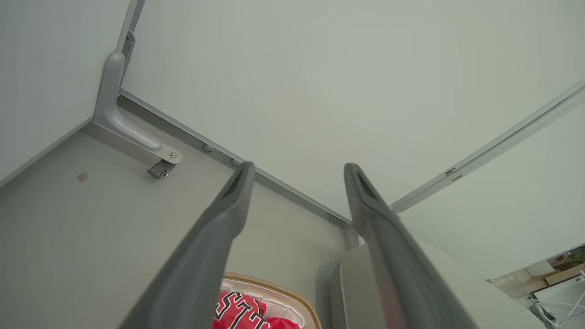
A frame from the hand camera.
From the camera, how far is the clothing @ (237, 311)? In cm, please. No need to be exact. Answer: approx. 35 centimeters
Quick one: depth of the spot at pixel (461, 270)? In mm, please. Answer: approx. 586 millimeters
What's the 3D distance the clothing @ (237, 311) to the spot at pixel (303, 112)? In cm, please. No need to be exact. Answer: approx. 47 centimeters
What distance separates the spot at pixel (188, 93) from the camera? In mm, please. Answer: approx. 584 millimeters
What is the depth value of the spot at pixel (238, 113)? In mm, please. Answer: approx. 618 millimeters
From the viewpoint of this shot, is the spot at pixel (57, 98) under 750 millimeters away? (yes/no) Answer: yes
